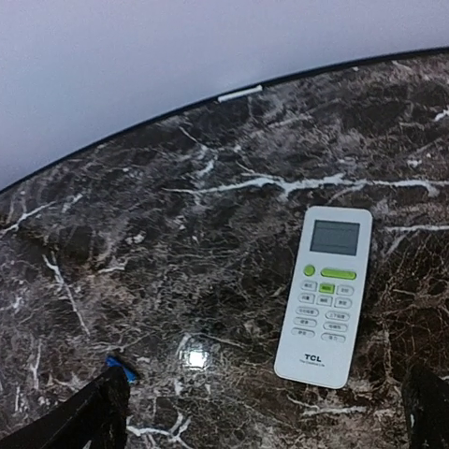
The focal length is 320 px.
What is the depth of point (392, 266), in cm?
23.9
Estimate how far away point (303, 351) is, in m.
0.221
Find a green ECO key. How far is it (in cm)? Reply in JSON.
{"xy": [327, 271], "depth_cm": 23.8}
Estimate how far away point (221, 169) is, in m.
0.334
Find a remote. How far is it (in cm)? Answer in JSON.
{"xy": [317, 337], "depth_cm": 22.1}
